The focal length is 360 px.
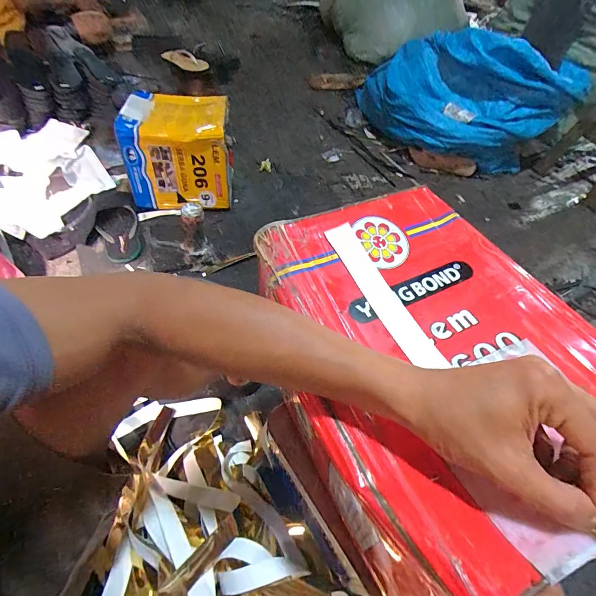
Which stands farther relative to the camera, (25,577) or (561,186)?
(561,186)

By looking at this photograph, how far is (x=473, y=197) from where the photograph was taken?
1156 millimetres

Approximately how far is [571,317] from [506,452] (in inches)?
7.70

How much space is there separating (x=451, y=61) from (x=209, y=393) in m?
1.108

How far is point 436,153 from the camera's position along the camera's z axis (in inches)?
45.83

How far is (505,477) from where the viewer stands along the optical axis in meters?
0.206

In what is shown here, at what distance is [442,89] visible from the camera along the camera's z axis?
42.35 inches

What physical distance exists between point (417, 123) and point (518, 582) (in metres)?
1.221

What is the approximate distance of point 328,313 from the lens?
1.126 ft

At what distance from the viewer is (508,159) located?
1147mm

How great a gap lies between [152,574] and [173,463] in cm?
16.8

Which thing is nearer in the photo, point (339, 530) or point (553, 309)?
point (553, 309)

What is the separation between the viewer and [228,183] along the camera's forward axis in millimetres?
972

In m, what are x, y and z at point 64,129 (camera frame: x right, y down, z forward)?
(-0.749, -0.541, 1.160)

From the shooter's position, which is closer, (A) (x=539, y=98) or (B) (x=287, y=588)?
(B) (x=287, y=588)

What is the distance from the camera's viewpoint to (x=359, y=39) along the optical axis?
172.9 cm

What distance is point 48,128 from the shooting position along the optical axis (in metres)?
1.157

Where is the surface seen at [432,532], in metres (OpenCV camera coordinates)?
(0.083, 0.144, 0.223)

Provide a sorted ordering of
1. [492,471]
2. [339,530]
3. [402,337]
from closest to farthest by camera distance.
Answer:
[492,471] < [402,337] < [339,530]

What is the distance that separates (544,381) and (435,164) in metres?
1.135

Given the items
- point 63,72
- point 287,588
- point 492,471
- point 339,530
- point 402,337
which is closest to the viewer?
point 492,471

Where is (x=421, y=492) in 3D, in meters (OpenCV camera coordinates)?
(0.083, 0.132, 0.244)

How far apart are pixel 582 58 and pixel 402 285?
52.66 inches
